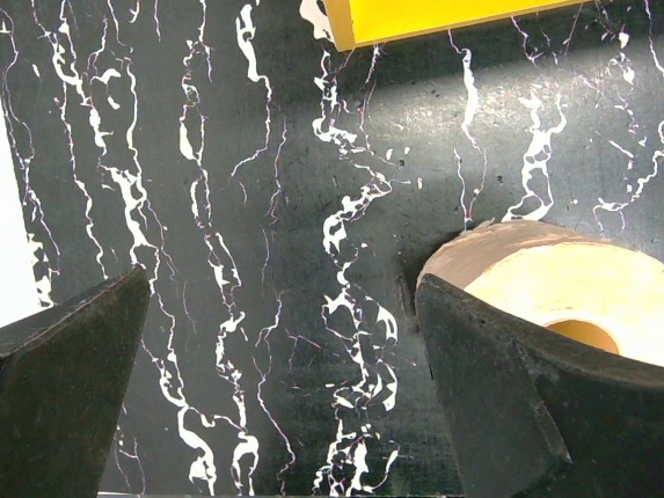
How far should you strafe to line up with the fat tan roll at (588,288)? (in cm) 13.4 cm to the right.
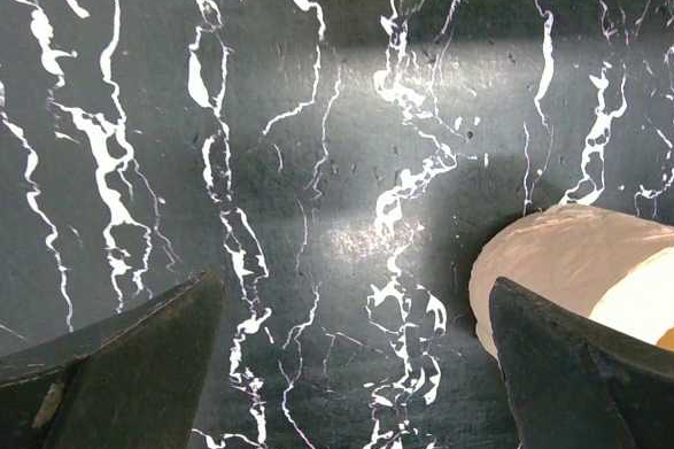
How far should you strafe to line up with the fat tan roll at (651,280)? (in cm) 12.2 cm to the right.
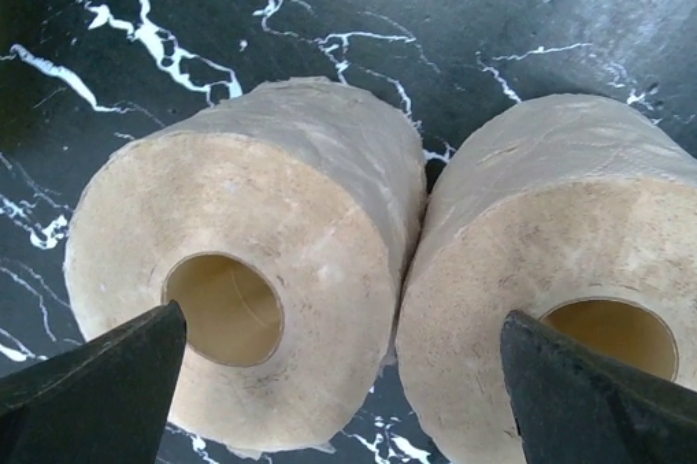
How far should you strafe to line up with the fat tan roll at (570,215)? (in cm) 5.6 cm to the right.
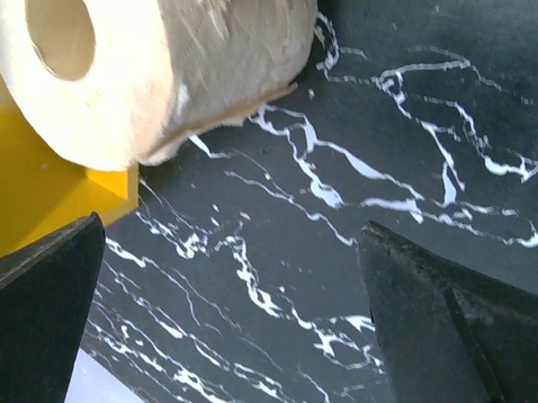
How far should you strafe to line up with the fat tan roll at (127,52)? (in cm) 3.3 cm to the left.
